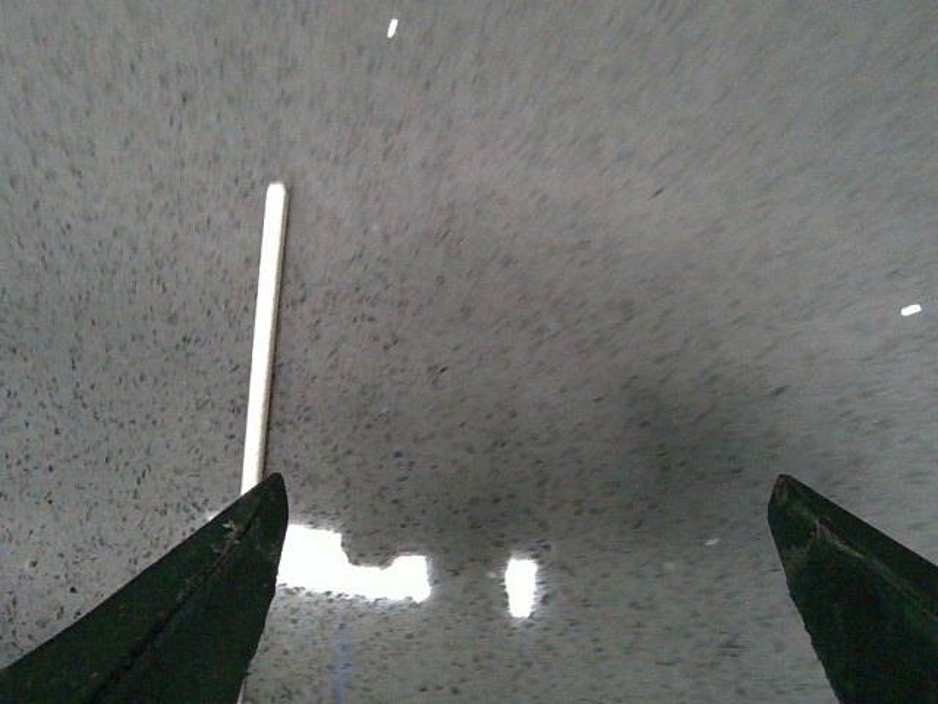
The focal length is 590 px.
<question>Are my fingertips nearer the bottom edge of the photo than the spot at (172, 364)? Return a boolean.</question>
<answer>True.</answer>
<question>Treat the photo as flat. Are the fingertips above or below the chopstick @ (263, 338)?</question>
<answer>In the photo, the fingertips are below the chopstick @ (263, 338).</answer>
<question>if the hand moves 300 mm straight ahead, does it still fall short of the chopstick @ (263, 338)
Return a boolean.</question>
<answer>false</answer>
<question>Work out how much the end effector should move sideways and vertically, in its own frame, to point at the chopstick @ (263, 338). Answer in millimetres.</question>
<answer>Go 84 mm to the left and 31 mm down.</answer>
